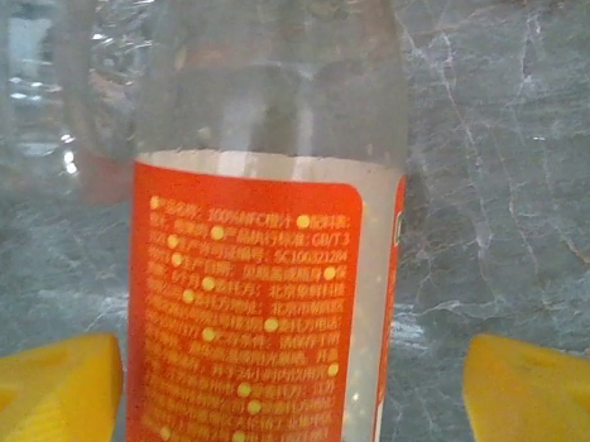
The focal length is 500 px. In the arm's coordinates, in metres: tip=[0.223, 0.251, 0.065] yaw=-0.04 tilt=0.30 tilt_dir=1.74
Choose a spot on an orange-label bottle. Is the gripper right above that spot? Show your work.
Orange-label bottle: at (263, 253)
Where the gripper would land: (293, 357)
Error right in the image ≈ -0.005 m
Error up in the image ≈ 0.023 m
Image right, in the arm's axes = (cos(yaw), sin(yaw)) = (cos(-0.04), sin(-0.04)) = (0.999, -0.040)
Image up, in the arm's axes = (-sin(yaw), cos(yaw)) = (0.040, 0.999)
Move = error right × image right + error up × image up = -0.005 × (0.999, -0.040) + 0.023 × (0.040, 0.999) = (-0.004, 0.023) m
New position = tip + move = (0.223, 0.251) + (-0.004, 0.023) = (0.219, 0.274) m
Length of the move = √((-0.004)² + 0.023²) = 0.023 m
Lined up (within 0.02 m)? 0.023 ≥ 0.02, so no
